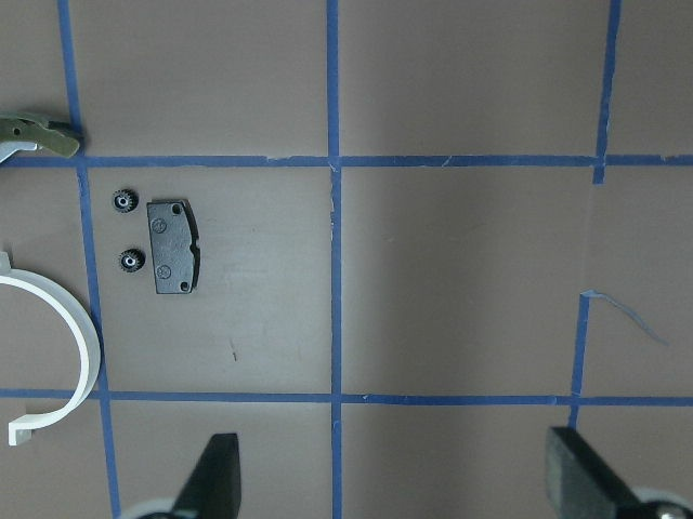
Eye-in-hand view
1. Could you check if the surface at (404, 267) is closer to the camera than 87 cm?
Yes.
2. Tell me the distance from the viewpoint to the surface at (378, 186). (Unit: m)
0.467
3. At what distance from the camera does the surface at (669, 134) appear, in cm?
45.0
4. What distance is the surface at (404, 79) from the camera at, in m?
0.448
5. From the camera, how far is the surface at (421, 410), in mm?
512
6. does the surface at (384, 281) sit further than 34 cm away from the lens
Yes.
